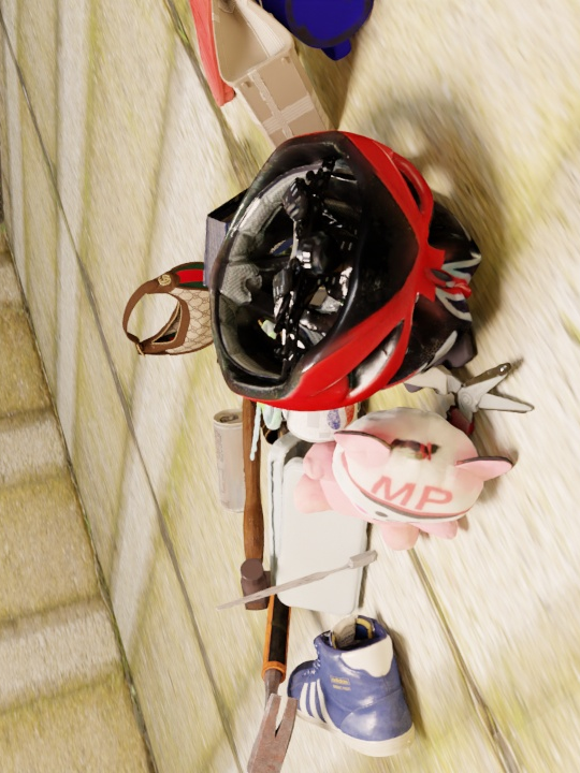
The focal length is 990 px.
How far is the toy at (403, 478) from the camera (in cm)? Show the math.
Opposite edges: (313, 445), (469, 510)
Real span ≈ 14.1 cm
Span in pixels = sqrt((469 - 313)^2 + (510 - 445)^2) = 169 px
Distance = focal length * real span / span in pixels = 990 * 14.1 / 169 = 82.6 cm
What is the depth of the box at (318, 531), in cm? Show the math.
Opposite edges: (309, 445), (314, 611)
Real span ≈ 17.7 cm
Span in pixels = sqrt((314 - 309)^2 + (611 - 445)^2) = 166 px
Distance = focal length * real span / span in pixels = 990 * 17.7 / 166 = 105.6 cm
